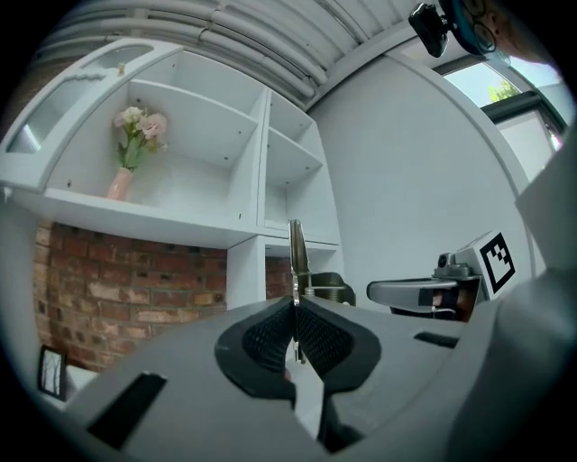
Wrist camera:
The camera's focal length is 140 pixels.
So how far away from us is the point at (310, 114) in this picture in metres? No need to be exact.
1.17
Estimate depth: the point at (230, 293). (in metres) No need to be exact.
0.35
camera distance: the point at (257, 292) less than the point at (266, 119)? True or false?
true
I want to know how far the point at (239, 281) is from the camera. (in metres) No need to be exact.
0.30
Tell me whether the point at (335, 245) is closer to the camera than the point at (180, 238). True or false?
false
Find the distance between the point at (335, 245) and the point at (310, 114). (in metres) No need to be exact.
1.47
